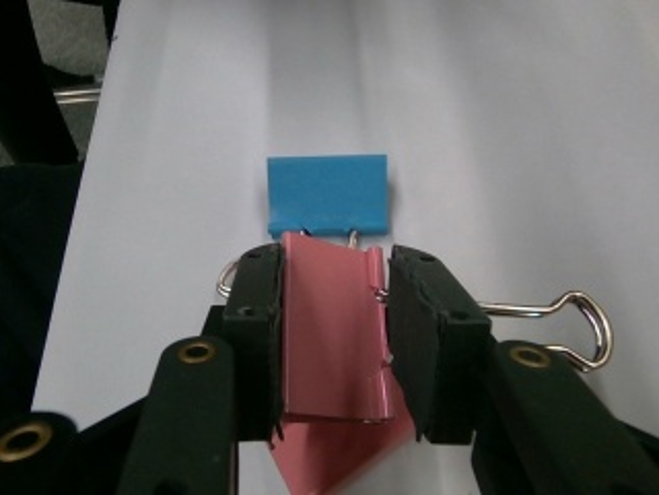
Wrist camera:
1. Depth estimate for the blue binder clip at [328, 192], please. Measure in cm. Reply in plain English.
The distance from the camera to the blue binder clip at [328, 192] is 15.4cm.
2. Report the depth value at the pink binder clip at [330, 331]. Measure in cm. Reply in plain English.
Seen from the camera, the pink binder clip at [330, 331] lies at a depth of 9.6cm.
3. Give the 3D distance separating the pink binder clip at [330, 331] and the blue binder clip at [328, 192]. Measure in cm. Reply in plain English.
Measured in 3D, the distance from the pink binder clip at [330, 331] to the blue binder clip at [328, 192] is 6.9cm.
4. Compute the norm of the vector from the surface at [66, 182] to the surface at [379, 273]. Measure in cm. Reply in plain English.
The vector from the surface at [66, 182] to the surface at [379, 273] has a length of 22.9cm.
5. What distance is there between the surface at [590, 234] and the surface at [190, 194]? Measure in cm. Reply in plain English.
Straight-line distance, the surface at [590, 234] to the surface at [190, 194]: 14.6cm.
